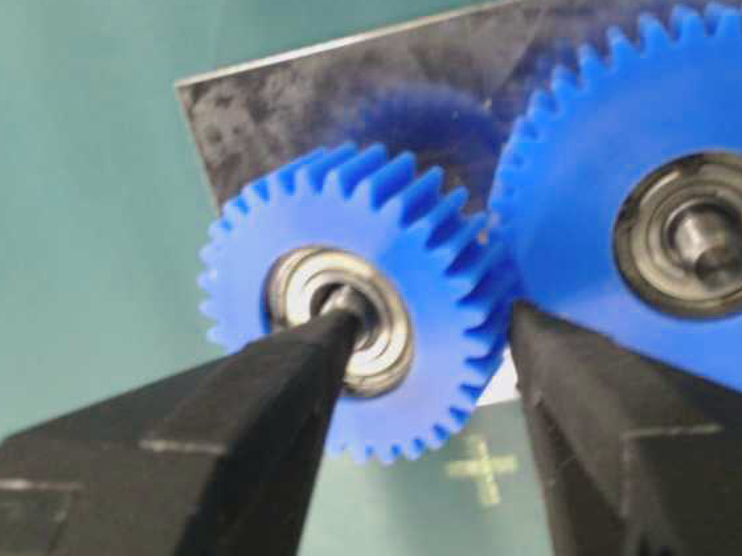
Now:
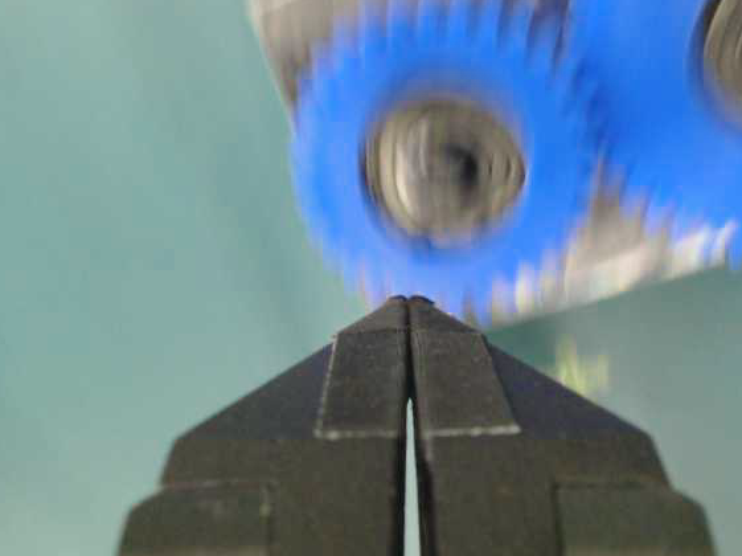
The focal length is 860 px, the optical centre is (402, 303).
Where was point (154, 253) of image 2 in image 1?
[51, 300]
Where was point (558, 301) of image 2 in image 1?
hidden
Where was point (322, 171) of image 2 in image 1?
[221, 295]
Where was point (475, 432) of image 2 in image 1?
on the gripper
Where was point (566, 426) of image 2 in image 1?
on the gripper
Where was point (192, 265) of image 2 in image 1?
[91, 317]
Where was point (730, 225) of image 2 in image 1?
hidden
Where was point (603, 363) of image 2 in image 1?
[504, 458]
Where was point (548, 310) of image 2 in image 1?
hidden
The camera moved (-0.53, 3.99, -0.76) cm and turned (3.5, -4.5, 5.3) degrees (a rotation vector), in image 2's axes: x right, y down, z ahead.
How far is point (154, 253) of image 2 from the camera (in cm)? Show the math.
Same point in image 1: (51, 300)
Lens distortion: small
With the camera's turn undone = (51, 300) rotated by (-3.5, 4.5, -5.3) degrees = (130, 380)
Shift in y = 380 − 253 = 127 px
Pixels from centre = 380 − 303 = 77 px
Depth = (focal length × move down − pixels from centre × move ahead) ÷ shift = (860 × 3.99 − 77 × (-0.76)) ÷ 127 = (3431.4 − (-58.52)) ÷ 127 = 3489.92 ÷ 127 = 27.5 cm
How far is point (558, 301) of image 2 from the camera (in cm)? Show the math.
Same point in image 1: hidden, so can't triangulate
Depth ≈ 25.4 cm
